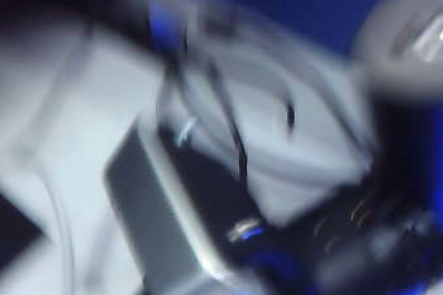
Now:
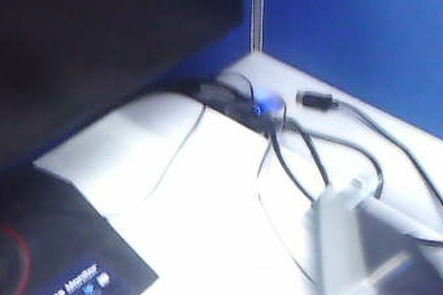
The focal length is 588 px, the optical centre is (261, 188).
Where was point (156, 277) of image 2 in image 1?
[44, 231]
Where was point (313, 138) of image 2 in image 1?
[217, 69]
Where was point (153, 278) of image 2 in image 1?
[41, 233]
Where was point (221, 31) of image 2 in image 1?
out of view
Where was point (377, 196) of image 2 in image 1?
[289, 128]
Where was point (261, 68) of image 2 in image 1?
out of view
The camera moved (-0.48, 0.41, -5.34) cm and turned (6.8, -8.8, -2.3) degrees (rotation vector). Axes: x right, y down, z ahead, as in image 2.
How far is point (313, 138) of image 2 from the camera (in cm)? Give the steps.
In image 1: (217, 69)
Lens distortion: small
With the camera's turn undone = (217, 69) rotated by (-6.8, 8.8, 2.3) degrees = (311, 140)
Parallax in x = 311 - 313 = -2 px, too small to triangulate
Estimated depth ≈ 72.9 cm
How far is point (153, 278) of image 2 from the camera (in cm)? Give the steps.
In image 1: (41, 233)
Lens distortion: small
With the camera's turn undone = (41, 233) rotated by (-6.8, 8.8, 2.3) degrees = (134, 294)
Parallax in x = 134 - 153 = -19 px
Pixels from centre = 134 - 261 = -127 px
Depth = (focal length · move right - pixels from centre · move ahead) / parallax = (588 · (-0.48) - (-127) · (-5.34)) / (-19) = (-282.24 - 678.18) / (-19) = -960.42 / (-19) = 50.5 cm
